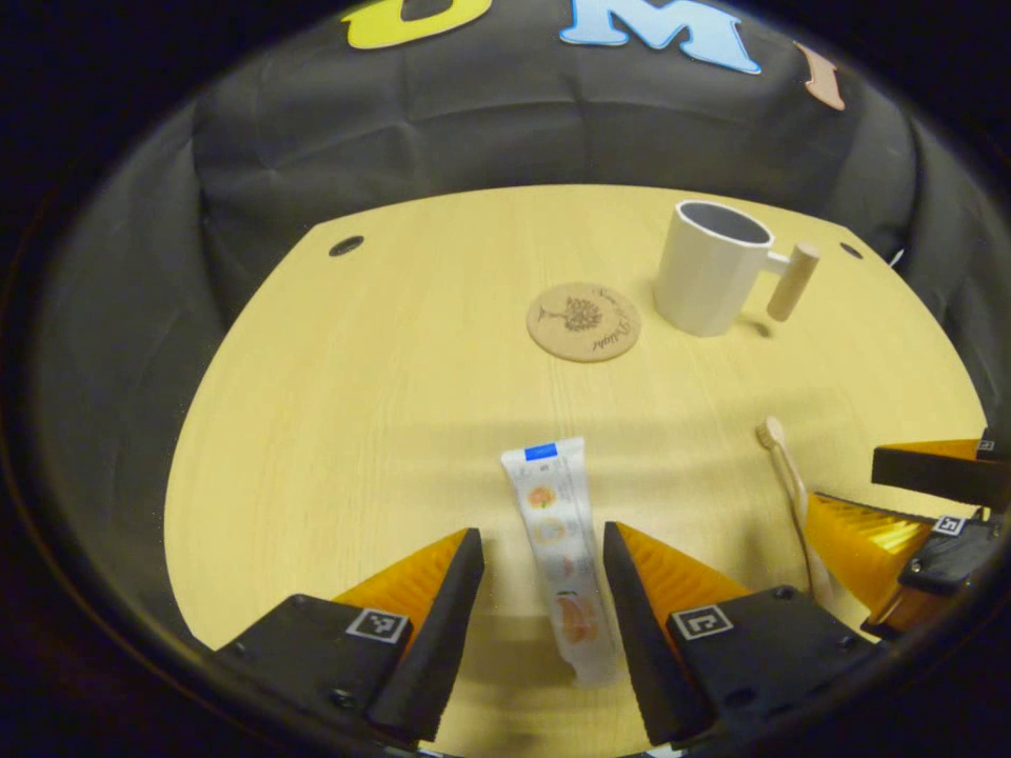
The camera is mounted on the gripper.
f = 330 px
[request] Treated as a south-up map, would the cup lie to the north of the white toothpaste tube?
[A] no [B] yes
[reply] A
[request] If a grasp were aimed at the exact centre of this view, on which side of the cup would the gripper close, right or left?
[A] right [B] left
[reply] B
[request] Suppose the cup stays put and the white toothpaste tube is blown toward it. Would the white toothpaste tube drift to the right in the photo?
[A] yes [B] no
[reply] A
